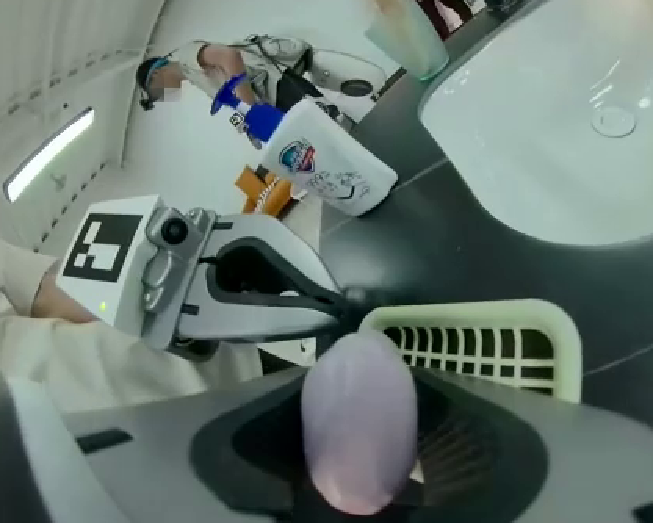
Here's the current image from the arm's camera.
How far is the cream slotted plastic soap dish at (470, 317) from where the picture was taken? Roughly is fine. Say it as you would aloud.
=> four inches
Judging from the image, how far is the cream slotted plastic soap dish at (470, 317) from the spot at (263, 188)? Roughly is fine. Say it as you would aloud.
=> one hundred twenty-nine inches
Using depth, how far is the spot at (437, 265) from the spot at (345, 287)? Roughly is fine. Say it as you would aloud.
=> four inches
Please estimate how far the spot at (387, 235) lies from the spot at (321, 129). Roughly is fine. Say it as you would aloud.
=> four inches
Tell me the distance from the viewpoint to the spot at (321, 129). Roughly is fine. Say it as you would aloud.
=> seven inches
